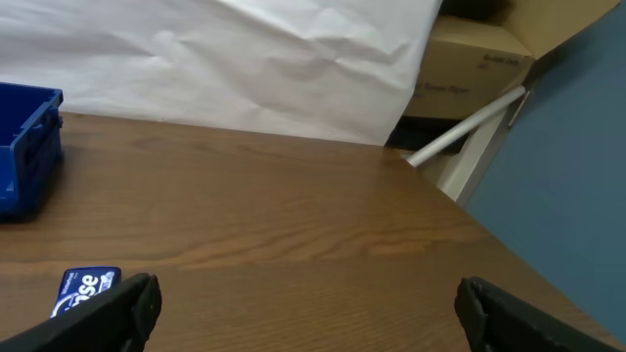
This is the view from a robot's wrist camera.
1. If you push the blue packet @ column 90, row 280 toward the centre of the photo, on which side of it are you, right or left?
left
2. Which way does the blue box @ column 31, row 154 travel if it's shoved inward, toward the photo's middle, left or right?
right
3. If the centre marker had to be moved to sit on the blue packet @ column 90, row 280, should the marker go left or right?
left
4. Suppose the blue box @ column 31, row 154 moved straight down the image without any sideways drift. Would it end up in the right half of the frame?
no
